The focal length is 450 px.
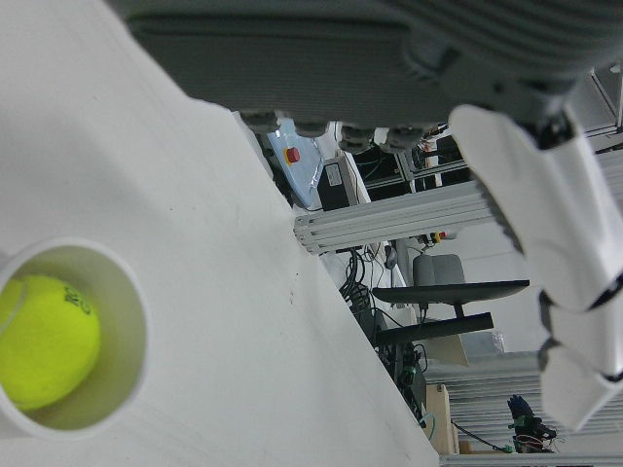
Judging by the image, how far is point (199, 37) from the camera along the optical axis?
6.9 cm

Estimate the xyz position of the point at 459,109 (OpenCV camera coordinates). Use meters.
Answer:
(0.023, -0.019, 0.070)

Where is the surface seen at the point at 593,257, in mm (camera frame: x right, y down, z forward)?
(47, 4, 76)

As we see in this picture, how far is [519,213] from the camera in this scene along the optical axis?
7.7cm

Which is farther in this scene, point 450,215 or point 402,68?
point 450,215

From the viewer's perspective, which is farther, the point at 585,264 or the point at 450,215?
the point at 450,215

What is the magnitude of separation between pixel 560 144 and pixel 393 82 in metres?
0.03

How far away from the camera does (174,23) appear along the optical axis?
2.70 inches

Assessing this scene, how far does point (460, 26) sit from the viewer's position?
0.06 meters

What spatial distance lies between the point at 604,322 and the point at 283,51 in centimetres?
7.3

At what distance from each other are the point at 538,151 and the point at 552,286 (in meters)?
0.03

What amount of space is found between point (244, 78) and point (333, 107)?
0.61 inches

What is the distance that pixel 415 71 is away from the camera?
6.8cm

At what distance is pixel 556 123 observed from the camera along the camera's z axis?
0.219 ft

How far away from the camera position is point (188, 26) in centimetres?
6.8

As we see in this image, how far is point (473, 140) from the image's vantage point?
0.239ft

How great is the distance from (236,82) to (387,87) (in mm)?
25

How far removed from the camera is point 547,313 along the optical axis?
0.09m

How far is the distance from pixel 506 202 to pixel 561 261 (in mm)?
14

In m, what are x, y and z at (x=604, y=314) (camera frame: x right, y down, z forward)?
(0.052, 0.015, 0.080)
